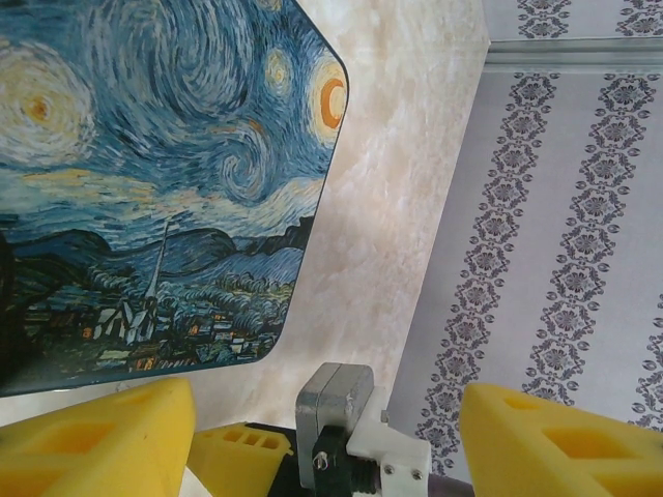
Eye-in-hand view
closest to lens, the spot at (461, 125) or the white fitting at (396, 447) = white fitting at (396, 447)
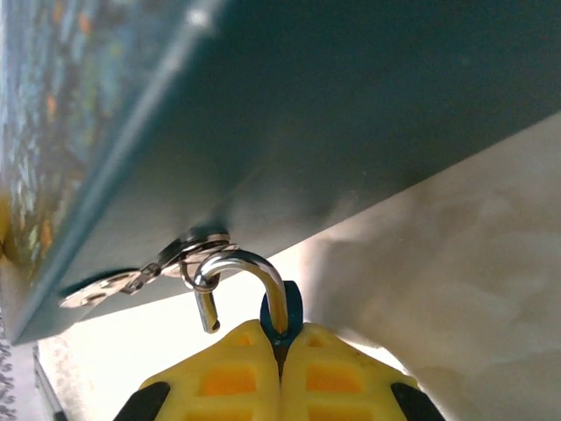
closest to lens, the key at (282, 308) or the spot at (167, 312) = key at (282, 308)
